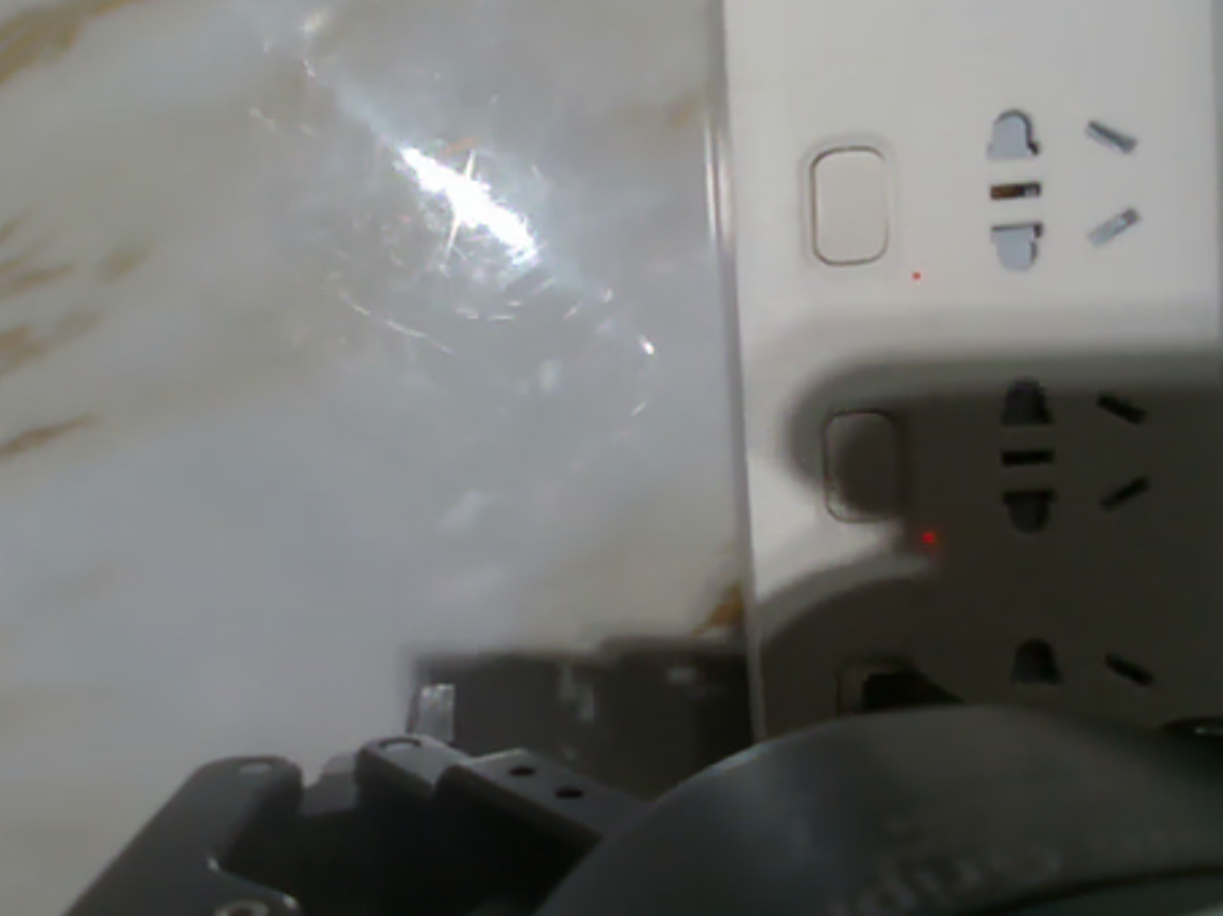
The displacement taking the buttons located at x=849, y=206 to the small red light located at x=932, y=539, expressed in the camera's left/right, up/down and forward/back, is 1.5cm right, 5.5cm down and 0.3cm forward.
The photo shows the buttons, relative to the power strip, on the left.
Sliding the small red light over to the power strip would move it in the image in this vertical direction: up.
